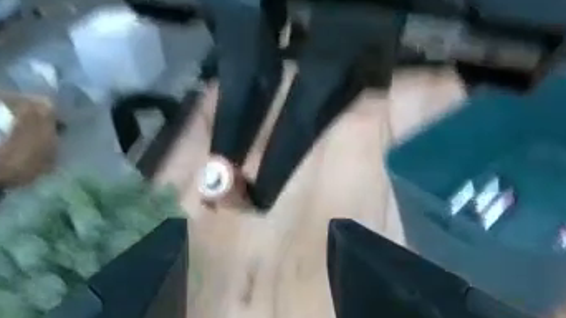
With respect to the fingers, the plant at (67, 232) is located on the left.
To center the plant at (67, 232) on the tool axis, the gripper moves 10cm left and 10cm down.
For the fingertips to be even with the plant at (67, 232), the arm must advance 20cm.
